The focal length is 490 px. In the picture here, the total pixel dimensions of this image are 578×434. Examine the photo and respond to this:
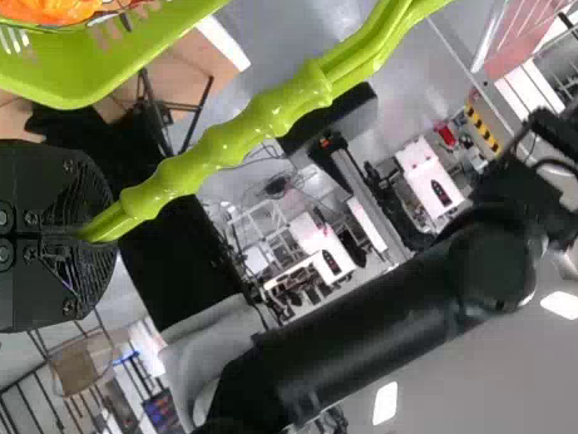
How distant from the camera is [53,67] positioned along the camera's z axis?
1.222ft

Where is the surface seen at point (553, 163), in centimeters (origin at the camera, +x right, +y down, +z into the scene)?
(23.2, -4.7, 43.5)

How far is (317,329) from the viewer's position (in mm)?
397

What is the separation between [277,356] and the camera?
15.39 inches

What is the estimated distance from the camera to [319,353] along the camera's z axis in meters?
0.386

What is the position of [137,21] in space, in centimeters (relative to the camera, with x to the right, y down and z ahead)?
(-11.8, -15.2, 38.6)

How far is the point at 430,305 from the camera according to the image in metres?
0.389

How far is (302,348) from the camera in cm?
39.0

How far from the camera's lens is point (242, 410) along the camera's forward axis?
0.386m

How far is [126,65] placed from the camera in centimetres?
39.0

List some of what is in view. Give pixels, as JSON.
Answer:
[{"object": "handle", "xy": [222, 149]}]
